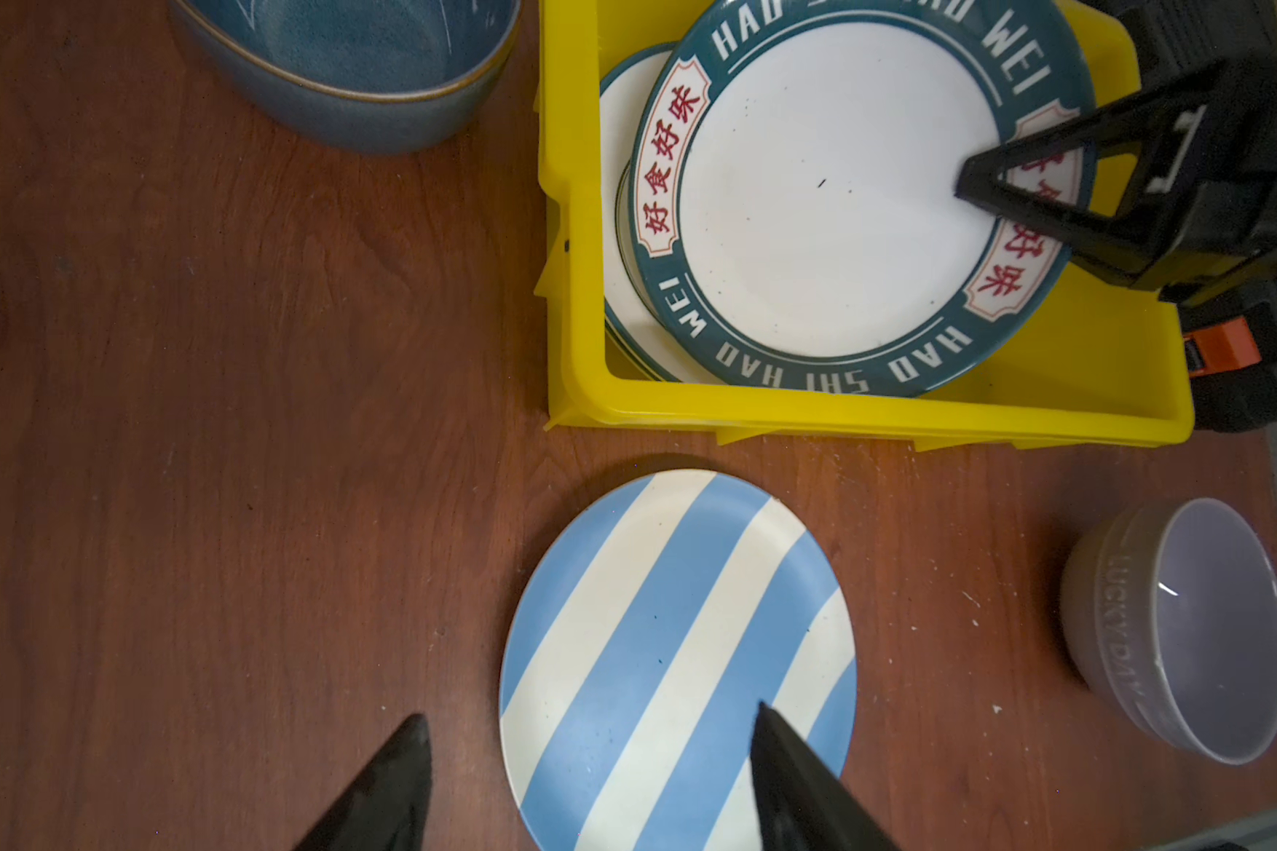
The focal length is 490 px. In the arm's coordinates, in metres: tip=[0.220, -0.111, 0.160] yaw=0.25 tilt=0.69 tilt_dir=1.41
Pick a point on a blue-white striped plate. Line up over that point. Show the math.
Blue-white striped plate: at (681, 616)
Where the gripper would land: (491, 618)
Gap right in the picture ≈ 0.102 m
Gap up in the picture ≈ -0.004 m
Picture right, in the arm's axes = (cos(yaw), sin(yaw)) = (cos(0.25), sin(0.25)) = (0.969, 0.247)
Picture up, in the arm's axes = (-sin(yaw), cos(yaw)) = (-0.247, 0.969)
Move = gap right * picture right + gap up * picture up = 0.102 * (0.969, 0.247) + (-0.004) * (-0.247, 0.969) = (0.100, 0.021) m
Target = tip + move = (0.220, -0.111) + (0.100, 0.021) = (0.320, -0.090) m
Length of the move = sqrt(0.100^2 + 0.021^2) = 0.102 m
Already lined up (within 0.02 m)? 0.102 >= 0.02, so no
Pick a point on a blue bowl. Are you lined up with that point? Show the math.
Blue bowl: at (434, 52)
Where the gripper would land: (491, 618)
Gap right in the picture ≈ -0.036 m
Gap up in the picture ≈ 0.269 m
Picture right, in the arm's axes = (cos(yaw), sin(yaw)) = (cos(0.25), sin(0.25)) = (0.969, 0.247)
Picture up, in the arm's axes = (-sin(yaw), cos(yaw)) = (-0.247, 0.969)
Move = gap right * picture right + gap up * picture up = -0.036 * (0.969, 0.247) + 0.269 * (-0.247, 0.969) = (-0.101, 0.252) m
Target = tip + move = (0.220, -0.111) + (-0.101, 0.252) = (0.119, 0.141) m
Length of the move = sqrt((-0.101)^2 + 0.252^2) = 0.271 m
Lined up (within 0.02 m)? 0.271 >= 0.02, so no
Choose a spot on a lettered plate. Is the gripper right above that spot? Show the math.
Lettered plate: at (827, 277)
Where the gripper would land: (491, 618)
Gap right in the picture ≈ 0.155 m
Gap up in the picture ≈ 0.155 m
Picture right, in the arm's axes = (cos(yaw), sin(yaw)) = (cos(0.25), sin(0.25)) = (0.969, 0.247)
Picture up, in the arm's axes = (-sin(yaw), cos(yaw)) = (-0.247, 0.969)
Move = gap right * picture right + gap up * picture up = 0.155 * (0.969, 0.247) + 0.155 * (-0.247, 0.969) = (0.112, 0.188) m
Target = tip + move = (0.220, -0.111) + (0.112, 0.188) = (0.332, 0.077) m
Length of the move = sqrt(0.112^2 + 0.188^2) = 0.219 m
Lined up (within 0.02 m)? 0.219 >= 0.02, so no
